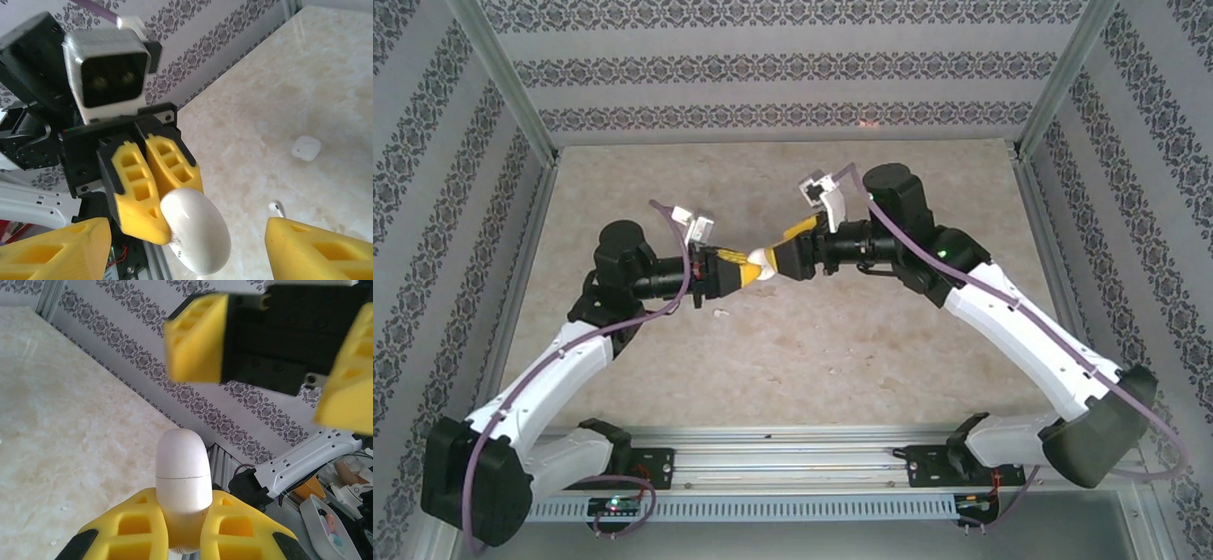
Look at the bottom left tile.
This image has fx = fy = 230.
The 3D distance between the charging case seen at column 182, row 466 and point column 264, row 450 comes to 0.78 m.
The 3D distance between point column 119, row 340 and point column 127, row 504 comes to 0.76 m.
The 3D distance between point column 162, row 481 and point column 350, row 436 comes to 0.44 m.
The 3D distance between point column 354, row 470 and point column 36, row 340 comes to 1.61 m.
